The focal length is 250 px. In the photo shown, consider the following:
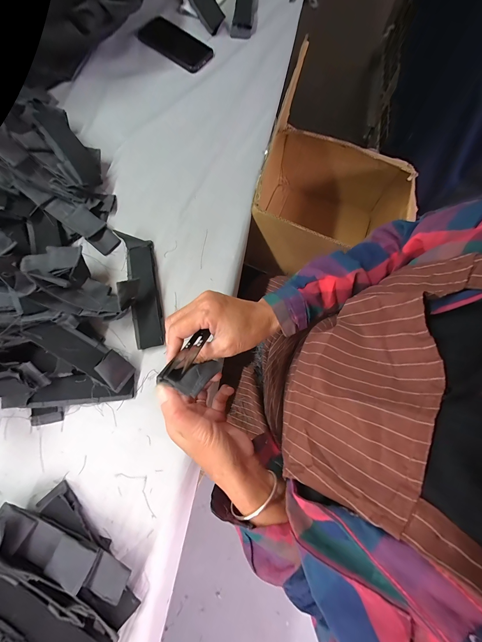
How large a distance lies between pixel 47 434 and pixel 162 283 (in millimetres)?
300

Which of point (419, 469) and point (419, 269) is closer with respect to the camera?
point (419, 469)

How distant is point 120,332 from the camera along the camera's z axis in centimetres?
43.7

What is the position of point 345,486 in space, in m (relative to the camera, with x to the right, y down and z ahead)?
(0.072, 0.115, 0.177)

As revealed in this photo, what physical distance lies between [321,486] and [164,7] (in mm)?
984

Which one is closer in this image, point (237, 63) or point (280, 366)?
point (280, 366)

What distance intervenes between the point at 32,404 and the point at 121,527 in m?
0.23

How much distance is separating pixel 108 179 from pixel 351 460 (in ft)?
1.96

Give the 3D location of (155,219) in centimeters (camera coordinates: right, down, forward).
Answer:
(-16.4, -19.4, 48.7)

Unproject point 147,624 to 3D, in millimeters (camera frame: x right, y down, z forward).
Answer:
(-130, 422, 354)

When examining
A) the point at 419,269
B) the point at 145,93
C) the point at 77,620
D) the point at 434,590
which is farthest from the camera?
the point at 145,93

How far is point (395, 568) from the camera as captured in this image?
0.464 feet

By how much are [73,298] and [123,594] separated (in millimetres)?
413

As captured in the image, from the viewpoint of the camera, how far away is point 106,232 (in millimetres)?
471

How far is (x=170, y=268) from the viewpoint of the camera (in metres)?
0.46

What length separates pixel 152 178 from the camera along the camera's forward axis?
510mm

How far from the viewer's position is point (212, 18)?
567mm

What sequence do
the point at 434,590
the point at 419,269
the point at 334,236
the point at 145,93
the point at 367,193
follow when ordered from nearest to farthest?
1. the point at 434,590
2. the point at 419,269
3. the point at 145,93
4. the point at 367,193
5. the point at 334,236

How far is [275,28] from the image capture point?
0.57 meters

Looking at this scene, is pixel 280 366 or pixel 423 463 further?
pixel 280 366

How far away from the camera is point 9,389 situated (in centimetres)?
39.5

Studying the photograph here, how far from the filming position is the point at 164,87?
0.55m

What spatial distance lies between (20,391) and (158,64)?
2.352 feet
